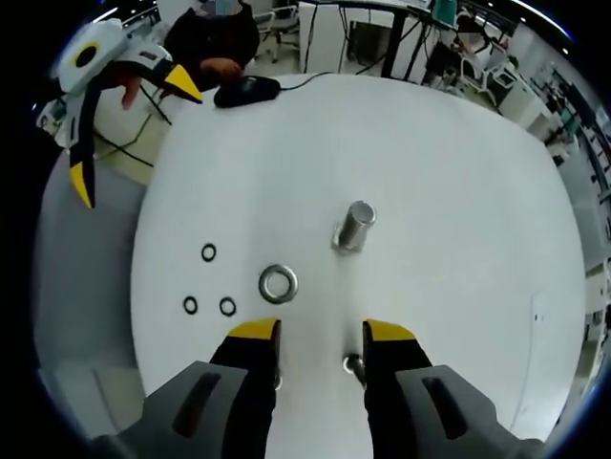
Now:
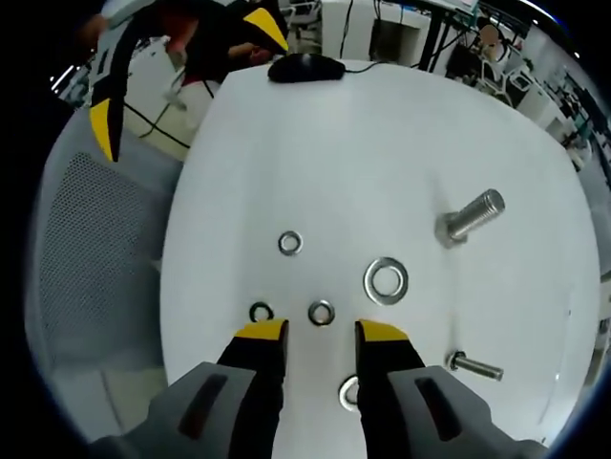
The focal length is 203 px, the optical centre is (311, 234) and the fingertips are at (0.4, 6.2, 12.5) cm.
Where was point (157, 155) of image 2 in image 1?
[125, 182]
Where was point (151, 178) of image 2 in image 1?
[122, 202]
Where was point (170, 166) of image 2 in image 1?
[136, 190]
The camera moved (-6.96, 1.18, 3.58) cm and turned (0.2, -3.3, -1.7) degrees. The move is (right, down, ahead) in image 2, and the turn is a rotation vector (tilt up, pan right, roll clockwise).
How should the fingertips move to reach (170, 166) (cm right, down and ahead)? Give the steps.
Same point in image 1: (136, 190)
Lens distortion: large, but it has little effect on this depth
With the camera's turn undone = (136, 190) rotated by (-0.2, 3.3, 1.7) degrees = (157, 188)
Shift in y = 188 - 166 = 22 px
Pixels from centre = 188 - 234 = -46 px
Depth = (focal length × move down - pixels from centre × move ahead) / shift = (203 × 1.18 - (-46) × 3.58) / 22 = (239.54 - (-164.68)) / 22 = 404.22 / 22 = 18.4 cm
Right of the camera ≈ -16.4 cm
Down from the camera ≈ -7.8 cm
From the fingertips = (right, down, depth) - fingertips = (-16.4, -7.8, 18.4) - (0.4, 6.2, 12.5) = (-16.8, -14.0, 5.9) cm
Between the fingers? no
